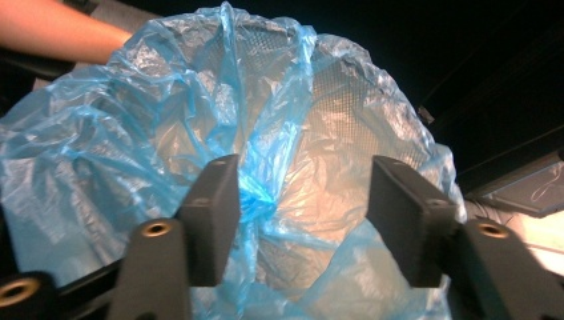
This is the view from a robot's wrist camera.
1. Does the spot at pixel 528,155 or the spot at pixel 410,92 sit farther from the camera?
The spot at pixel 410,92.
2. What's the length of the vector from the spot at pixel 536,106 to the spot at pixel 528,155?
0.7 ft.
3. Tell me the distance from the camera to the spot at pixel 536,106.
3.9 ft.
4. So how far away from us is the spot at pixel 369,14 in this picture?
3.9 ft.
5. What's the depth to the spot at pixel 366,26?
4.1 ft.
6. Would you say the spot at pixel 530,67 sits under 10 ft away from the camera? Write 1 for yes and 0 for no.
1
